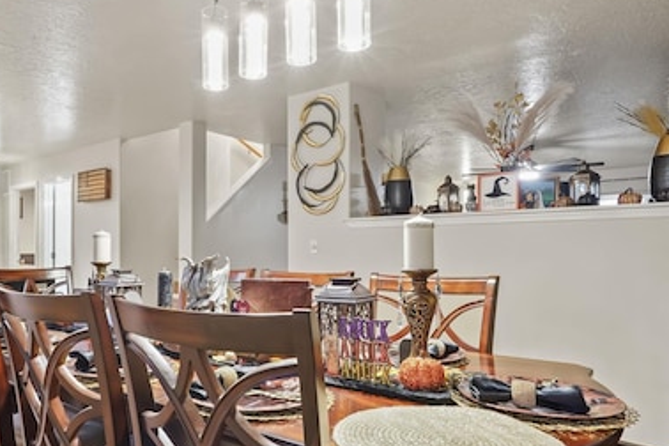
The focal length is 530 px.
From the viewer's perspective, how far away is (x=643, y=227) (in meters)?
3.24

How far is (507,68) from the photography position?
4185 mm

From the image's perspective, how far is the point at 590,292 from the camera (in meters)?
3.34

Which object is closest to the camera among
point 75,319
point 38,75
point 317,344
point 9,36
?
point 317,344

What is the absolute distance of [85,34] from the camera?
10.2ft

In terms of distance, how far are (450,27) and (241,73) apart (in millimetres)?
1871

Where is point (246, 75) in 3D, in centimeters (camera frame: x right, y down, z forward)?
(-32, -52, 191)

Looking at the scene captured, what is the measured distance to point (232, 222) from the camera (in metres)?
6.11

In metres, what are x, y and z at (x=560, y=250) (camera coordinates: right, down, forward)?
(1.32, 0.18, 3.45)

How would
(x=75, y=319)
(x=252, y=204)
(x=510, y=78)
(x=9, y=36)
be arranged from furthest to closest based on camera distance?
(x=252, y=204)
(x=510, y=78)
(x=9, y=36)
(x=75, y=319)

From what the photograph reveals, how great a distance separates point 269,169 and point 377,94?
233 cm

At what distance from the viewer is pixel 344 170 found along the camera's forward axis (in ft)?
14.0

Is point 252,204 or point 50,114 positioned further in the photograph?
point 252,204

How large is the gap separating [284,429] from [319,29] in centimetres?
270

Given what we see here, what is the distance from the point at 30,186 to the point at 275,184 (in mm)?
3762

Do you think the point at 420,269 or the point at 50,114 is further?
the point at 50,114

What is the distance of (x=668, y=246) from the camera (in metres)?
3.19

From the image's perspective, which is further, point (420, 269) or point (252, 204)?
point (252, 204)

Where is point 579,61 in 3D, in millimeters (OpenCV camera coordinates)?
(1666, -1114, 4163)

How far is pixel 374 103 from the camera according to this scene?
15.1 ft

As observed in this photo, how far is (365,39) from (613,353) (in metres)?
2.50

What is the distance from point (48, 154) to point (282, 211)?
3.34 metres

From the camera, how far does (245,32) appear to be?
5.96ft
